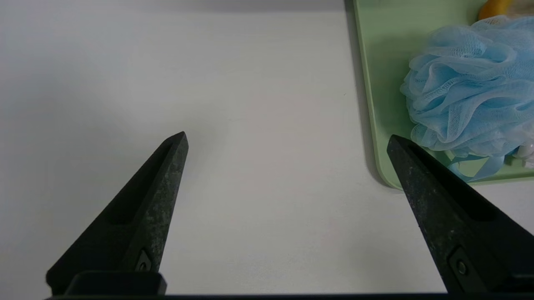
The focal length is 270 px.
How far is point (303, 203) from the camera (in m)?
0.290
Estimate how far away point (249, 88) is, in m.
0.300
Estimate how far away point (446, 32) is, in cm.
25.4
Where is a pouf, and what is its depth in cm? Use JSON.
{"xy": [467, 100], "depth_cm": 23.5}
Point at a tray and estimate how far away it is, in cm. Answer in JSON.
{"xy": [371, 104], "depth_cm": 30.4}
